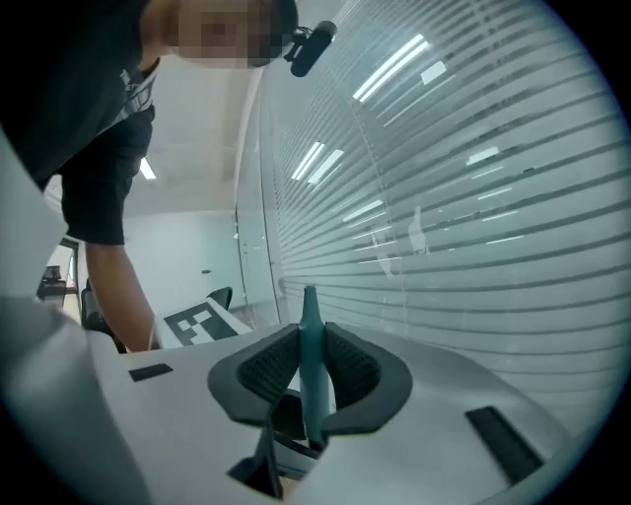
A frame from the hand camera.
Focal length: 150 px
Compute the depth of the point at (283, 213) in camera coordinates. Answer in inches.
Answer:
20.9 inches.
How far off is the point at (228, 228) from whoever took this picture? Answer in inches.
Answer:
136.0 inches.
What distance is the point at (344, 207) from the camera at? Answer in inches.
Answer:
10.3 inches.
What distance is the point at (217, 134) from the camera at? Answer in inches.
Answer:
83.0 inches.
Give me the depth of the point at (273, 240). Answer in inches.
Answer:
25.3 inches.
Distance of the point at (266, 203) from camera < 20 inches? (Y/N)
Answer:
N.
